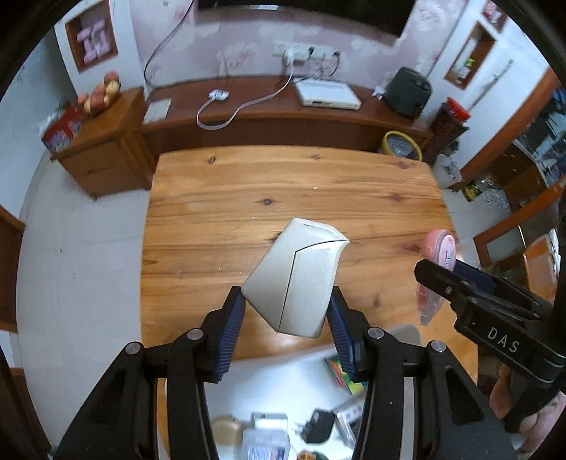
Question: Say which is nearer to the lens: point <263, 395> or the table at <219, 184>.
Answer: point <263, 395>

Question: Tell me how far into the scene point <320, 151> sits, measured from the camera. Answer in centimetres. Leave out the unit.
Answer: 42.0

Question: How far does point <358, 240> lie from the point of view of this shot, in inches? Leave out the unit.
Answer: 14.0

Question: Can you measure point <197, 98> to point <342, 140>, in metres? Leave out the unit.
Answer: 0.814

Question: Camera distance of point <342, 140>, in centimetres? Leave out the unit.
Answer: 111.4

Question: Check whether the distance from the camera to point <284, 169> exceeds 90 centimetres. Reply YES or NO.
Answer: NO.

